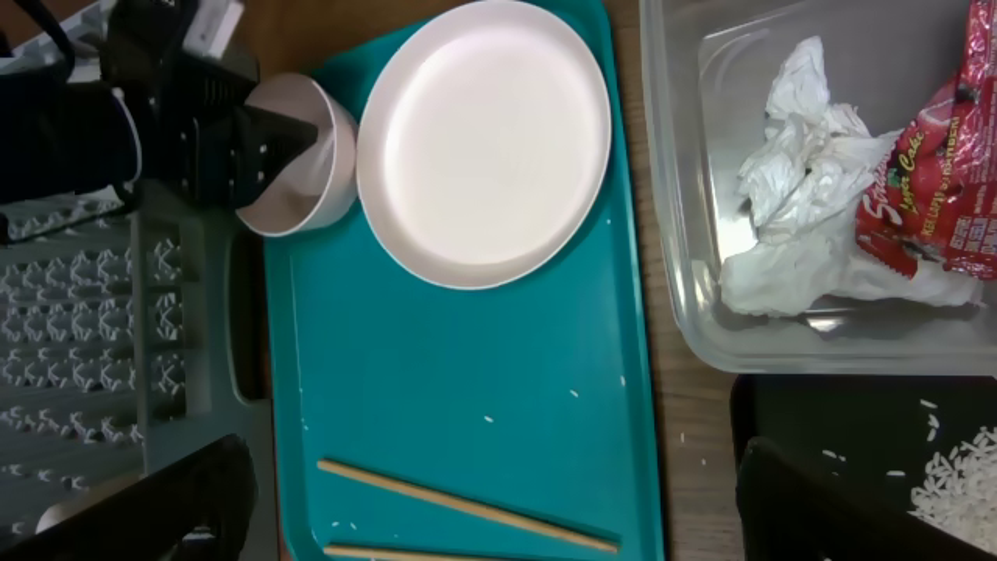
- Must the jaws be moved left so they line up with the red crinkled snack wrapper? Yes or no?
- no
- Given the gripper's current pointing direction, how far ahead of the fingertips is the red crinkled snack wrapper? Give it in centimetres.
- approx. 12.0 cm
- in gripper-cam coordinates, is the red crinkled snack wrapper an up move or a down move?
- up
